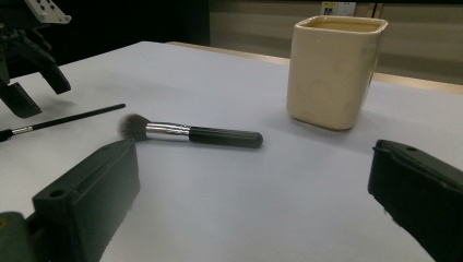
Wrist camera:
In this image, is the cup narrower than 200 millimetres? Yes or no?
Yes.
Between the thin brush seen at <66, 118> and the fluffy brush seen at <191, 132>, which is nearer the lens?
The fluffy brush.
Before I go further, how long is the cup? Answer in millimeters. A rough figure will do. Say it as you would aloud.
One hundred thirty-two millimetres.
